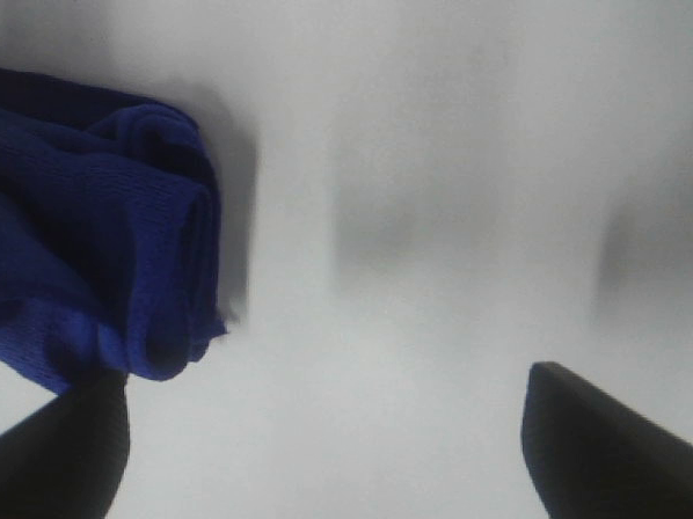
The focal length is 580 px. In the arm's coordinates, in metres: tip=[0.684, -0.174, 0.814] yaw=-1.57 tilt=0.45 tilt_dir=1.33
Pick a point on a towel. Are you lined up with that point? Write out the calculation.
Towel: pixel (86, 196)
Going straight down, the gripper lands at: (409, 311)
Gap right in the image: about -0.084 m
Gap up in the image: about 0.035 m
Image right, in the arm's axes = (cos(yaw), sin(yaw)) = (cos(-1.57), sin(-1.57)) = (0.001, -1.000)
Image up, in the arm's axes = (-sin(yaw), cos(yaw)) = (1.000, 0.001)
Move = gap right * image right + gap up * image up = -0.084 * (0.001, -1.000) + 0.035 * (1.000, 0.001) = (0.035, 0.084) m
New position = tip + move = (0.684, -0.174) + (0.035, 0.084) = (0.719, -0.090) m
Length of the move = sqrt(0.035^2 + 0.084^2) = 0.091 m
Lined up (within 0.02 m)? 0.091 >= 0.02, so no
